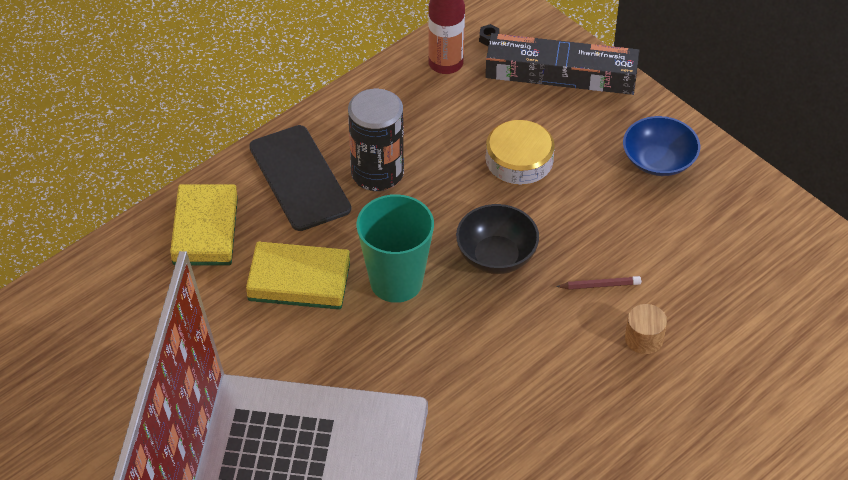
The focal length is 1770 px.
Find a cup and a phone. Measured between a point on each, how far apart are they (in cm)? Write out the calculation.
Cup: pixel (395, 234), depth ≈ 209.1 cm
Phone: pixel (300, 178), depth ≈ 219.9 cm
Offset in the image plane ≈ 13.9 cm
Depth offset = 219.9 − 209.1 = 10.8 cm
Total distance = √(offset in the image plane² + depth offset²) = √(13.9² + 10.8²) = 17.6 cm
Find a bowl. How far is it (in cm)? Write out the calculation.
Position in the image: (497, 238)
Edges: (456, 239), (538, 239)
Size in the image = 538 − 456 = 82 px
True size ≈ 9.8 cm
Depth = focal length × true size / size in the image = 1770 × 9.8 / 82 = 211.5 cm
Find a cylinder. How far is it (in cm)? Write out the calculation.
Position in the image: (645, 329)
Edges: (642, 353), (649, 304)
Size in the image = √((649 − 642)² + (353 − 304)²) = 49 px
True size ≈ 5.7 cm
Depth = focal length × true size / size in the image = 1770 × 5.7 / 49 = 205.9 cm
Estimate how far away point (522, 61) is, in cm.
228.9
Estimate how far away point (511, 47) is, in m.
2.305
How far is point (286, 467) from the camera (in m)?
1.927
